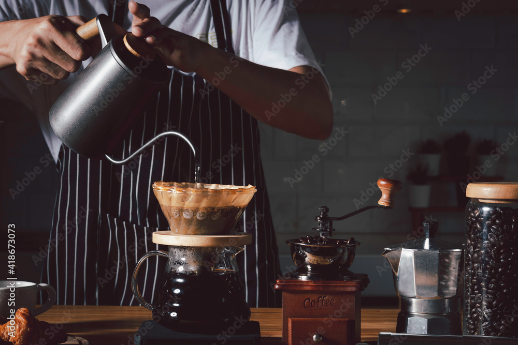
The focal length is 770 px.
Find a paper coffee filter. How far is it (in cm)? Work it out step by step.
Pixel: (202, 206)
Opposite edges: (160, 205), (245, 207)
Apparent size = √((245 − 160)² + (207 − 205)²) = 85 px
Physical size ≈ 10.7 cm
Distance from the camera = focal length × physical size / apparent size = 770 × 10.7 / 85 = 96.9 cm
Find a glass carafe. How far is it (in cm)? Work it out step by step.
Pixel: (197, 287)
Opposite edges: (133, 287), (244, 288)
Apparent size = √((244 − 133)² + (288 − 287)²) = 111 px
Physical size ≈ 14.2 cm
Distance from the camera = focal length × physical size / apparent size = 770 × 14.2 / 111 = 98.5 cm
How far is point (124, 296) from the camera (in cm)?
146.2
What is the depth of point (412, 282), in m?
0.979
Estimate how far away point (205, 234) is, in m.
0.981
